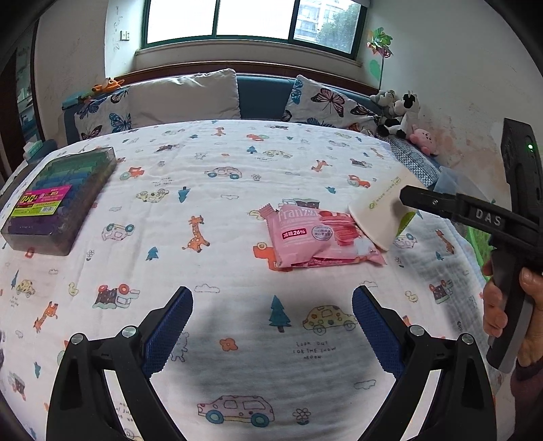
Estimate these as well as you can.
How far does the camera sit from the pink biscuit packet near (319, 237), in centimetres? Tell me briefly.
Estimated at 18.7 centimetres.
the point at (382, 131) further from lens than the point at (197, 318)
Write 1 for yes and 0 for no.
1
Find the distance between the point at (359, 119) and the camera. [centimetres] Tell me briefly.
103.1 centimetres or so.
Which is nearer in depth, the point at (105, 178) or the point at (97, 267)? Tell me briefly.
That's the point at (97, 267).
